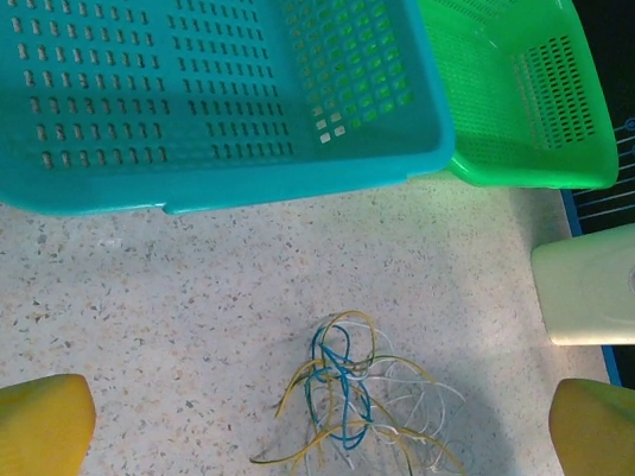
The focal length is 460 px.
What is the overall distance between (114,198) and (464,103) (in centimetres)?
45.5

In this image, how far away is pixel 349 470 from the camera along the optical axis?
316 millimetres

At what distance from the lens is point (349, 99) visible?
32.4 centimetres

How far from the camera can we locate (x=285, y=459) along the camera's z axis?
0.278 metres

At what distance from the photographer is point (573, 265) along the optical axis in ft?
1.659

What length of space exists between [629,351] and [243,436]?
0.607 m

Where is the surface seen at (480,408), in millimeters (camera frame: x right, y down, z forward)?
(148, 156, 422)

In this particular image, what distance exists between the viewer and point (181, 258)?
0.898ft

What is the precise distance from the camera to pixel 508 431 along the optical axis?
0.442m

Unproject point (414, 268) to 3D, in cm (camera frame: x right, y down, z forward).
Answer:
(8.6, 2.7, 40.8)

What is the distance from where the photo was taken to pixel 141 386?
24.4 centimetres

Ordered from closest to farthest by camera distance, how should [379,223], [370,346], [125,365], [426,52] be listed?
[125,365]
[426,52]
[370,346]
[379,223]

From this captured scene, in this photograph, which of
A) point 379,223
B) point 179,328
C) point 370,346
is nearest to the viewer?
point 179,328

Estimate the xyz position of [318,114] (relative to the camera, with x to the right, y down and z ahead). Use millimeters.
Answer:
(1, -92, 342)

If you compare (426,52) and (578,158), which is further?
(578,158)

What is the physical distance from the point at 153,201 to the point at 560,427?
13.6 cm

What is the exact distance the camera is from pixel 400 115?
0.990 ft

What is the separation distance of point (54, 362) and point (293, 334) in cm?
14.4

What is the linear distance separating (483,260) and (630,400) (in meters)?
0.417

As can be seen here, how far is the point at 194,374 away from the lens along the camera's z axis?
0.864 ft

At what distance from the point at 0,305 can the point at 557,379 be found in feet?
1.766

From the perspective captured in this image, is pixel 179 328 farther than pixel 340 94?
No

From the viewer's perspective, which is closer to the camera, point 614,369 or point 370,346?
point 370,346
